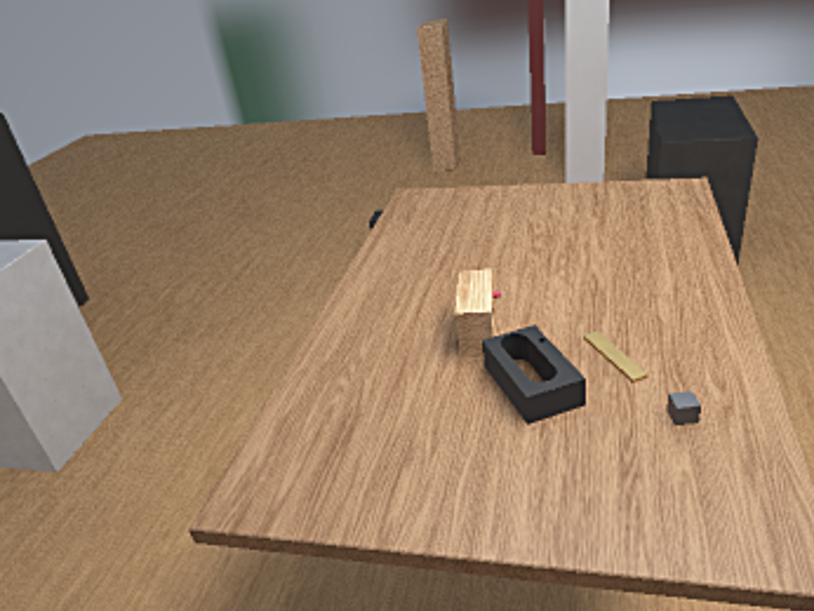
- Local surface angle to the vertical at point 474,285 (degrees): 90°
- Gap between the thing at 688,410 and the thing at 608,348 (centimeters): 7.2cm
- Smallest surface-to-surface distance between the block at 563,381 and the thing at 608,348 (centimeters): 8.1cm
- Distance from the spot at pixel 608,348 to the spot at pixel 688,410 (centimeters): 18.9cm
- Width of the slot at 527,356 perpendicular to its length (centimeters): 4.5cm
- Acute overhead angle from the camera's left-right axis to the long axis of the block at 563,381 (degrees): 72°
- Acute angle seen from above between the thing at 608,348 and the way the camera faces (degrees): 15°
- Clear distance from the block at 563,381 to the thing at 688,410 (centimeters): 10.9cm
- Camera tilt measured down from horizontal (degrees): 31°
